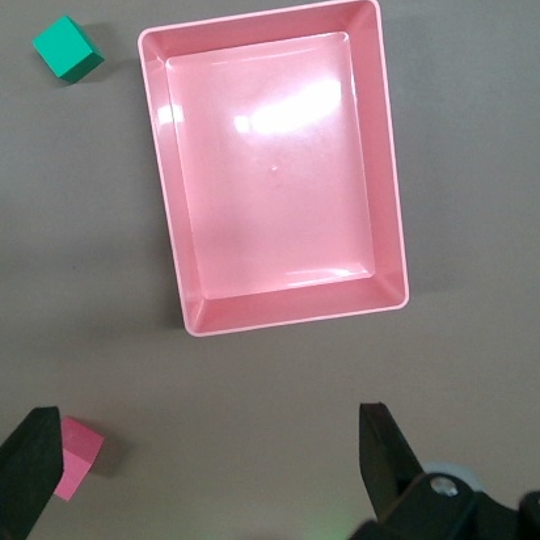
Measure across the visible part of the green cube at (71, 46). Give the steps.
True span ≈ 5.3 cm
Edges: (48, 66), (86, 35)
Apparent span = √((86 - 48)² + (66 - 35)²) = 49 px
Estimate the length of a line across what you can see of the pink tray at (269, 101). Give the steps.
True span ≈ 32.1 cm
Edges: (257, 13), (300, 320)
Apparent span = √((300 - 257)² + (320 - 13)²) = 310 px
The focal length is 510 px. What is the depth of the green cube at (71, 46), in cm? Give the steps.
Distance = focal length · true span / apparent span = 510 · 5.3 / 49 = 55.2 cm
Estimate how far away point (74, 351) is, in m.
0.650
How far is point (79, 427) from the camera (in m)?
0.662
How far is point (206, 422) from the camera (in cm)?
66.3
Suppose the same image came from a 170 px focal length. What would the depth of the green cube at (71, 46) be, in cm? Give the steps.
Distance = focal length · true span / apparent span = 170 · 5.3 / 49 = 18.4 cm
